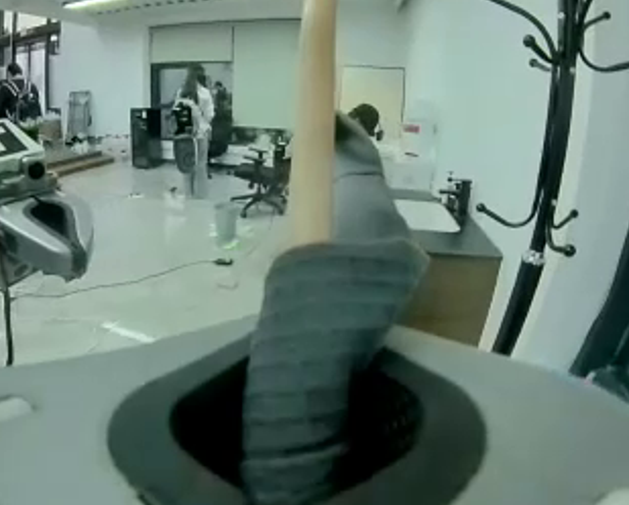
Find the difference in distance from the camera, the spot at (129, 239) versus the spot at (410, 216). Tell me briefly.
Roughly 1.09 m.
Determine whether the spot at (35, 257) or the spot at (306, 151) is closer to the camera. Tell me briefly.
The spot at (306, 151) is the nearer one.
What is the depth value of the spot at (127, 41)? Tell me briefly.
That's 3.66 m.
